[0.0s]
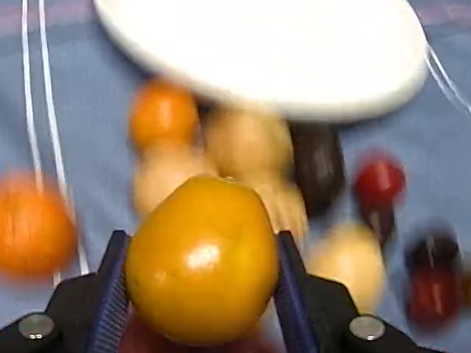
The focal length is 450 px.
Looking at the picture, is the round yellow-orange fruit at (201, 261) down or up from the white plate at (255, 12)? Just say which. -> Down.
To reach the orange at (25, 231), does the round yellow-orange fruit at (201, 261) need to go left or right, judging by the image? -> Left.
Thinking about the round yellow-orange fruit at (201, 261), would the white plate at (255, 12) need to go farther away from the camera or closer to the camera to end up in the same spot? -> Closer.
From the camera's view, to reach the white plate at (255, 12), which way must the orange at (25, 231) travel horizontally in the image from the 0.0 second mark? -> Right.
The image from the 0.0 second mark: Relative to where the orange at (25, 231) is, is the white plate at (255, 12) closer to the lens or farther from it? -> Farther.
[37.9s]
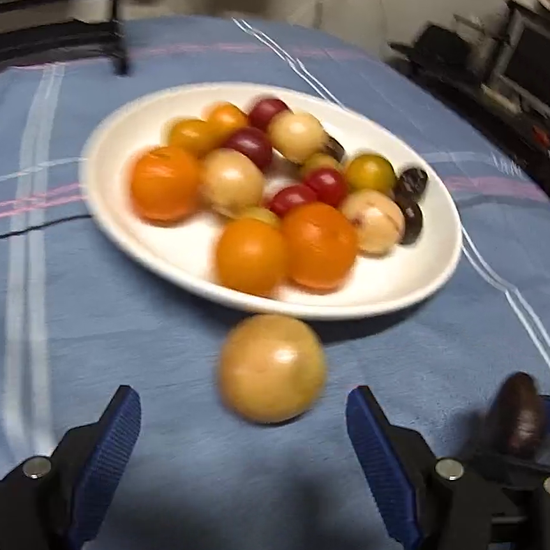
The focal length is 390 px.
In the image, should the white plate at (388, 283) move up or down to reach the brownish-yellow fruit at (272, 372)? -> Down.
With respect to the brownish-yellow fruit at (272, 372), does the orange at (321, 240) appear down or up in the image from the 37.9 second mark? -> Up.
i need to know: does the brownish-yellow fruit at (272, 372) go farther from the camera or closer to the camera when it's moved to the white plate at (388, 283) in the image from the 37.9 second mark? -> Farther.
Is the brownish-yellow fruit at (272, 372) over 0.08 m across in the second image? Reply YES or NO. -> NO.
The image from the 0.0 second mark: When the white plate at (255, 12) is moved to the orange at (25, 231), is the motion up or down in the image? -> Down.
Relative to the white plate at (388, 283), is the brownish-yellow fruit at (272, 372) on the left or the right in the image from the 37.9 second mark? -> Left.
